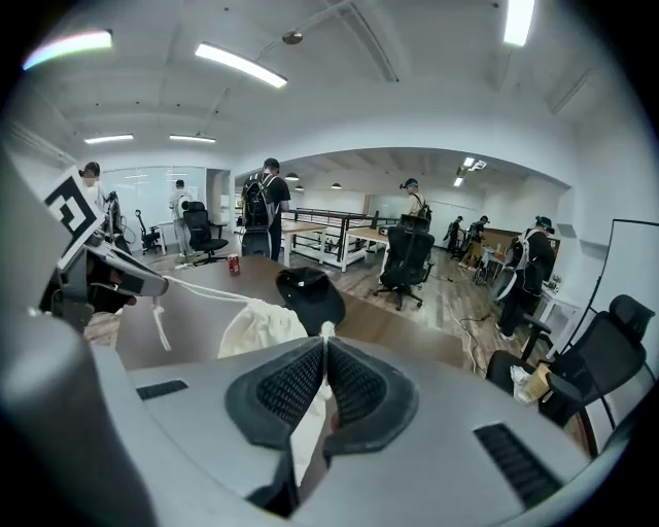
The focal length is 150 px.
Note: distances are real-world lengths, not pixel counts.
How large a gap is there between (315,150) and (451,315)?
3489 mm

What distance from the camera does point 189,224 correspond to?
6.334ft

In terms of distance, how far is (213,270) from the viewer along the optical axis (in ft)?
2.33

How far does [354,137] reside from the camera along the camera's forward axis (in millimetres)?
2112

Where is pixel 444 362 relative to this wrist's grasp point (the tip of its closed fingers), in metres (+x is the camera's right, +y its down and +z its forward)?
(0.325, 0.228, 0.212)

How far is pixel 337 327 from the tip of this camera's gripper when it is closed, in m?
0.38

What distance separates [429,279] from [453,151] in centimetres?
224.3

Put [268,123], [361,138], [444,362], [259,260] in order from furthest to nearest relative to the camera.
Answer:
[268,123]
[361,138]
[259,260]
[444,362]

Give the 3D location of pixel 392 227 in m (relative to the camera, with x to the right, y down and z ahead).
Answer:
(0.699, -0.350, 1.584)

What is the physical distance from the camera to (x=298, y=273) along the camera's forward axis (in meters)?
0.57

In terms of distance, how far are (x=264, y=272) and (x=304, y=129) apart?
3294mm

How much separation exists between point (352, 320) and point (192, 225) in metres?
2.78

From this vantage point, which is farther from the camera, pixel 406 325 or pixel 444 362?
pixel 406 325

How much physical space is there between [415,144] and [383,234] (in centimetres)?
144.3

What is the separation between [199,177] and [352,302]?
561.0cm

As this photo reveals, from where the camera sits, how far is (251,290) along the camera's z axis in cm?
58.9

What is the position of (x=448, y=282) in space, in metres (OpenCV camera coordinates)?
(2.430, 0.450, 2.658)

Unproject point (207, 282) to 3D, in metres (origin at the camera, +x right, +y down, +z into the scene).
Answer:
(-0.546, 0.101, 0.595)

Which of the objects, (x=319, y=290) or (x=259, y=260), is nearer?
(x=319, y=290)

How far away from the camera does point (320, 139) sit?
2460mm

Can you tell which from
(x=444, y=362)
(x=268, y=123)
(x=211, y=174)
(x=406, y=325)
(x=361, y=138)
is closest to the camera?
(x=444, y=362)

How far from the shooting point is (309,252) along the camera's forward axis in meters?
3.43

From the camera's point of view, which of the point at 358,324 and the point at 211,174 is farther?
the point at 211,174

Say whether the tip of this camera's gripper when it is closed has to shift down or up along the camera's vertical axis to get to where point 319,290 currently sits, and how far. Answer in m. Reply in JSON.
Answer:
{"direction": "down", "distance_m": 0.054}

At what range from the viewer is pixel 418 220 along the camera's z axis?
1408mm

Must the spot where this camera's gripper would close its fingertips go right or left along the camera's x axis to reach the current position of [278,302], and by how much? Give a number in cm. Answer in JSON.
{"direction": "left", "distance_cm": 17.4}

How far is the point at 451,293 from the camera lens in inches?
86.93
